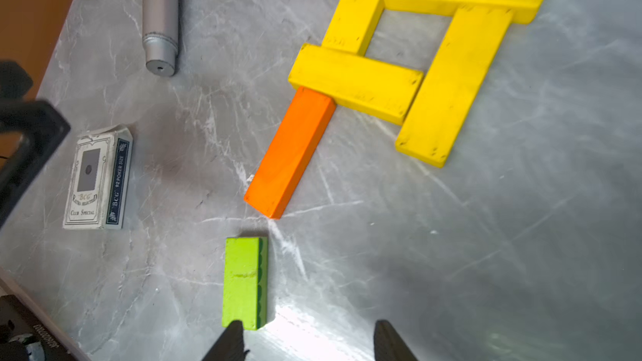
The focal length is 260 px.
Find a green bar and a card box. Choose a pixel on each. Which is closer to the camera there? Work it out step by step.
Green bar: pixel (242, 282), depth: about 18.3 cm
Card box: pixel (96, 180), depth: about 25.7 cm
Comparison: 18.3 < 25.7
Closer to the camera: green bar
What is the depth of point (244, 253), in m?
0.19
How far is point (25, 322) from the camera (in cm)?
27.9
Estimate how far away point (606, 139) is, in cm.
13.3
